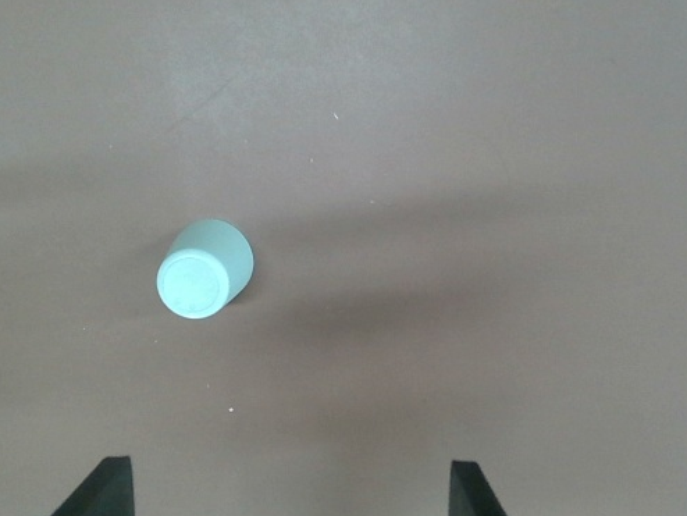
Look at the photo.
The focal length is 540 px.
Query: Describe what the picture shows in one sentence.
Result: A pale mint green cup with its base facing the camera sits on a plain greyish-brown surface dotted with a few white specks, with two dark gripper fingertips at the bottom edge.
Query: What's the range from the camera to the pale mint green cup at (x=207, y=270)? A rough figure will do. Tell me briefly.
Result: The depth of the pale mint green cup at (x=207, y=270) is 41cm.
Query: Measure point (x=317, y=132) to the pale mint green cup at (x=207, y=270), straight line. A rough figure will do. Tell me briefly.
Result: The real-world distance between point (x=317, y=132) and the pale mint green cup at (x=207, y=270) is approximately 16cm.
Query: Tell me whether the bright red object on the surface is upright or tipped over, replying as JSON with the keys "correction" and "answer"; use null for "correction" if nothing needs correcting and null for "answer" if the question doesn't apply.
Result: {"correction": "The object on the surface is pale mint green, not bright red.", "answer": null}
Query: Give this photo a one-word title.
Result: Cup
